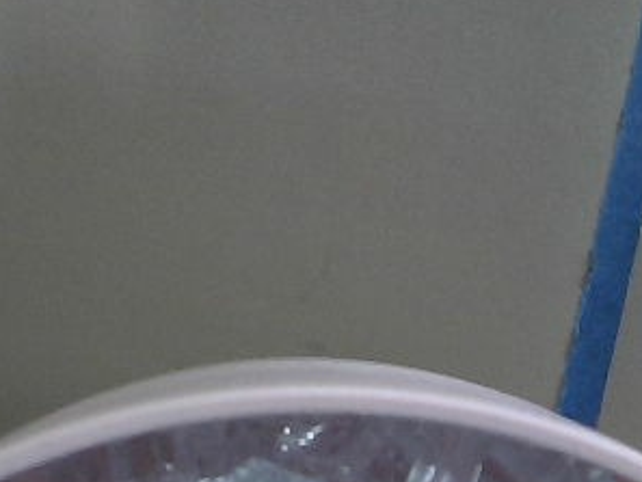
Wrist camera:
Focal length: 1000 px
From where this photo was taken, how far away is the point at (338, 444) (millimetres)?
174 millimetres.
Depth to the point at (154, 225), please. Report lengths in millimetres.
224 millimetres.
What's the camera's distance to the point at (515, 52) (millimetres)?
222 millimetres.
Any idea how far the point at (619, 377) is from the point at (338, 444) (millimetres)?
91 millimetres.
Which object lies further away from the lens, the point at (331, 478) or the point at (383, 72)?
The point at (383, 72).
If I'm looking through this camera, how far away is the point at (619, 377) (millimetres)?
237 millimetres.
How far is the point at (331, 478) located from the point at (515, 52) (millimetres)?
104 millimetres.
